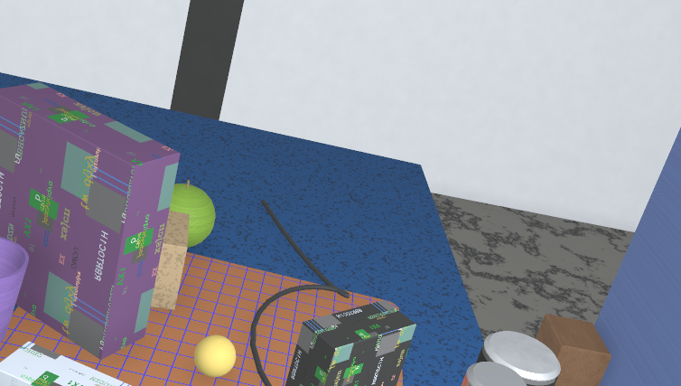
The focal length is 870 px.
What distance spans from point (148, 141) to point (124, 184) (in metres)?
0.060

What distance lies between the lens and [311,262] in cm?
108.6

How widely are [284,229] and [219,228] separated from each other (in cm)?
8.7

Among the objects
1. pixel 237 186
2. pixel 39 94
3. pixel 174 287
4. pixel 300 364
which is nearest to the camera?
pixel 300 364

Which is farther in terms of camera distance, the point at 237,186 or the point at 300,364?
the point at 237,186

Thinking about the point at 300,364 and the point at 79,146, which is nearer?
the point at 300,364

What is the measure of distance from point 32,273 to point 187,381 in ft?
0.598

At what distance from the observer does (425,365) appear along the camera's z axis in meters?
0.952

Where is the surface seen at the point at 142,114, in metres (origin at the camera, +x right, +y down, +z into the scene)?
(-0.319, -0.126, 1.406)

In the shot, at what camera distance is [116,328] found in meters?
0.821

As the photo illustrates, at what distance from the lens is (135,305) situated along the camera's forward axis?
83.1cm

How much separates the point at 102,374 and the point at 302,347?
0.667 ft

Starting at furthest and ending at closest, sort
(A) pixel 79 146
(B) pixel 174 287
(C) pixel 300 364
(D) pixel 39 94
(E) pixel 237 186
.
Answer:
(E) pixel 237 186 → (B) pixel 174 287 → (D) pixel 39 94 → (A) pixel 79 146 → (C) pixel 300 364

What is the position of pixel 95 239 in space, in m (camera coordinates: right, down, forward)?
(-0.220, 0.041, 0.785)

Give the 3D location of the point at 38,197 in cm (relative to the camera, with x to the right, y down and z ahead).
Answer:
(-28.0, 0.4, 81.1)

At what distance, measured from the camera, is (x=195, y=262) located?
102.6 centimetres

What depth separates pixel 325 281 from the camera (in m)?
1.056

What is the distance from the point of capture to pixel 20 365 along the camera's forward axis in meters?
0.727

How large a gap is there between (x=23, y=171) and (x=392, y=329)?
0.386 meters

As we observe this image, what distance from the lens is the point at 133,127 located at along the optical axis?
1346 mm

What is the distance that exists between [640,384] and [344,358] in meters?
1.532

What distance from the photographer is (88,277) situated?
31.56 inches
